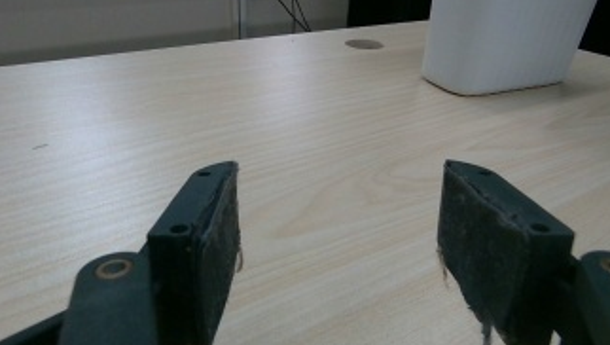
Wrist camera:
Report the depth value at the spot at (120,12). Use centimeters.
145.7 centimeters
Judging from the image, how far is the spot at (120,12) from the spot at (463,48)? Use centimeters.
144.5 centimeters
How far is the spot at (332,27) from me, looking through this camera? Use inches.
73.5 inches
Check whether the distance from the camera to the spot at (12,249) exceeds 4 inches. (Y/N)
Y
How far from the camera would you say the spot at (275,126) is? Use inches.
11.9 inches
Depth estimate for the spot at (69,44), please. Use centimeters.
143.4 centimeters
